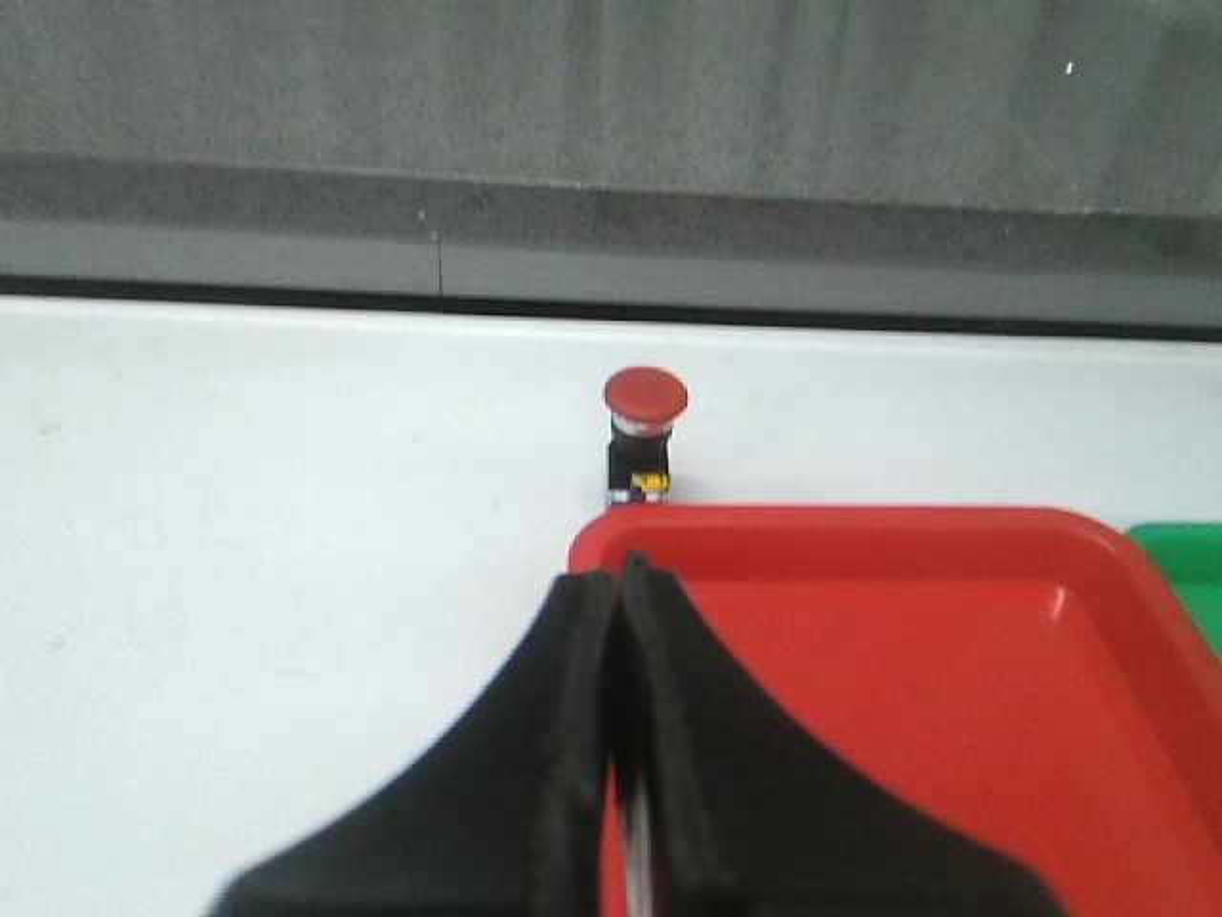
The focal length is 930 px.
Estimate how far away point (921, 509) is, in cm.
43.8
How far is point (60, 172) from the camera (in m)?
0.51
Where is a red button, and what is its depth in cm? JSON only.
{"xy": [642, 392], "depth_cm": 42.0}
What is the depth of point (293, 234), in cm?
54.5
